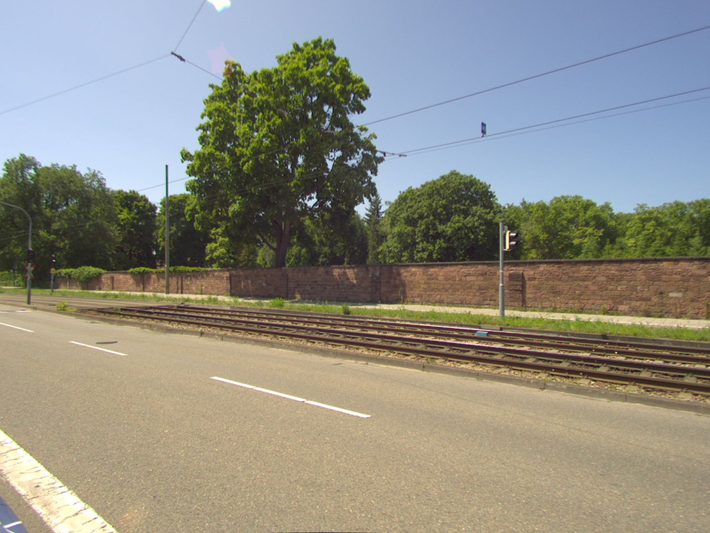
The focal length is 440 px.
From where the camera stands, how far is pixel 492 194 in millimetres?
70724

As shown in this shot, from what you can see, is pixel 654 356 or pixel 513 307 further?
pixel 513 307

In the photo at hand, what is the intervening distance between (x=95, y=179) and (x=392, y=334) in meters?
65.2

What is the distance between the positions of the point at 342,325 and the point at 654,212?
71208 millimetres

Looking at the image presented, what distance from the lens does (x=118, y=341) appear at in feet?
37.8

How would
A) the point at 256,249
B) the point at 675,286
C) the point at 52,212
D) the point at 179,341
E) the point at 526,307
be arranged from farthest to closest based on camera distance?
1. the point at 52,212
2. the point at 256,249
3. the point at 526,307
4. the point at 675,286
5. the point at 179,341

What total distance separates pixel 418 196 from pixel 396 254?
362 inches

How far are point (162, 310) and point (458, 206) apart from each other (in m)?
48.1

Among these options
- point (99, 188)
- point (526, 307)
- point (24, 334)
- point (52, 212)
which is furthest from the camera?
point (99, 188)

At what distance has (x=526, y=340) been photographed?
12568mm

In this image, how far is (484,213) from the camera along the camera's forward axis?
61834 millimetres

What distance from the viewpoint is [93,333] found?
13605mm

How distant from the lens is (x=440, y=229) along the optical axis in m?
62.3

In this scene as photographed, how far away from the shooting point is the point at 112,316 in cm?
1900

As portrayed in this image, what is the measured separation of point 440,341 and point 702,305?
995 cm

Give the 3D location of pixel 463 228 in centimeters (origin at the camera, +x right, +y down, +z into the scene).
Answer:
(1494, -500, 6203)

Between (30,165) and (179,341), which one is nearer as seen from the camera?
(179,341)

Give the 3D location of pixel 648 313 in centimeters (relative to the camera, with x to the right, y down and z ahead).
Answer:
(1052, 163, 1656)

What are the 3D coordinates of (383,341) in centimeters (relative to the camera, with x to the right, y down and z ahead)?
(75, 194, 1179)

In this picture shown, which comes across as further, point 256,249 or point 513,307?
point 256,249

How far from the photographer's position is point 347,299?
82.7 feet

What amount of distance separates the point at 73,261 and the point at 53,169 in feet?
47.3

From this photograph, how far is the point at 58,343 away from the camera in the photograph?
10993mm
